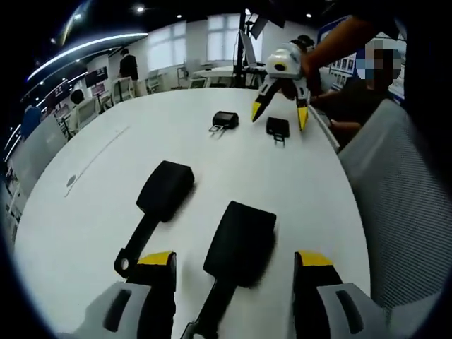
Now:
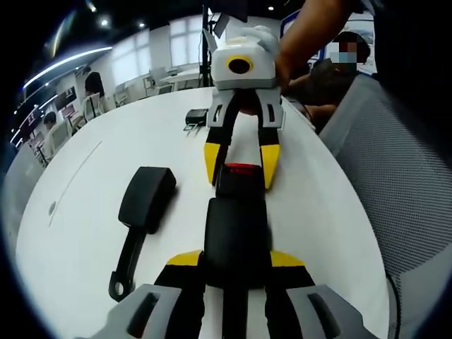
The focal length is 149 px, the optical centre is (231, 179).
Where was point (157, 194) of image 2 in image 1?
[176, 188]
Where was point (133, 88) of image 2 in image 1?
[166, 76]
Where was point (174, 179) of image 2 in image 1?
[192, 176]
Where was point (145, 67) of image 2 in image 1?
[179, 57]
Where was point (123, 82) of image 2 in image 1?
[156, 69]
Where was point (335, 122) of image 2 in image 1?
[356, 144]
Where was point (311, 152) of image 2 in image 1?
[327, 171]
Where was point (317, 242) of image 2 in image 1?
hidden
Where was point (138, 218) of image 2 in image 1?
[155, 206]
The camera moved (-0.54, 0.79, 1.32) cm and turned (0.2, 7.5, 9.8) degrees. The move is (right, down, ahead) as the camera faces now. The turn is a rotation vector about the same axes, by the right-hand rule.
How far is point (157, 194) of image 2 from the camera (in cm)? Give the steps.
In image 1: (176, 188)
Lens distortion: too large to triangulate
Depth by eye ≈ 13.8 cm
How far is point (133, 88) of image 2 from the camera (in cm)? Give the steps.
In image 1: (166, 76)
Lens distortion: too large to triangulate
Depth by eye ≈ 315.2 cm
